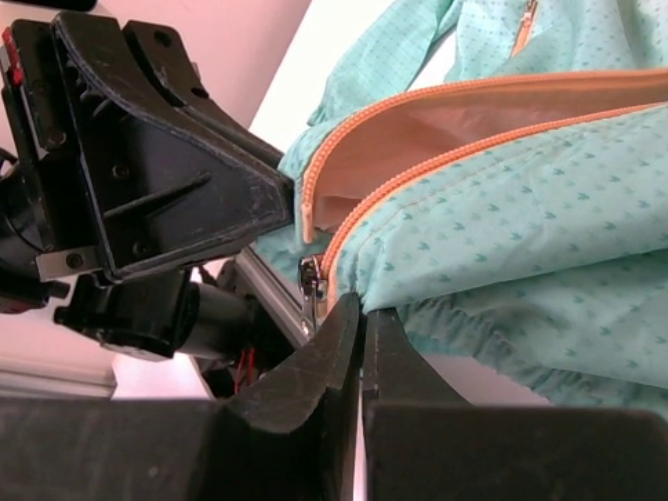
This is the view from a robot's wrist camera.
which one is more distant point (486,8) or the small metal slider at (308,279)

Point (486,8) is further away.

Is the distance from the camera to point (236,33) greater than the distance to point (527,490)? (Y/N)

Y

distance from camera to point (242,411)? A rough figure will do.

Maybe 7 cm.

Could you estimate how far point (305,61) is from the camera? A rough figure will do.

Point (305,61) sits about 63 cm away.

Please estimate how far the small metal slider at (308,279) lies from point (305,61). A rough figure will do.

Around 53 cm, point to point.

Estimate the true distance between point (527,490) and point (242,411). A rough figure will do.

approx 5 cm

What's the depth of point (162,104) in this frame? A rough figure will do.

Looks like 20 cm.

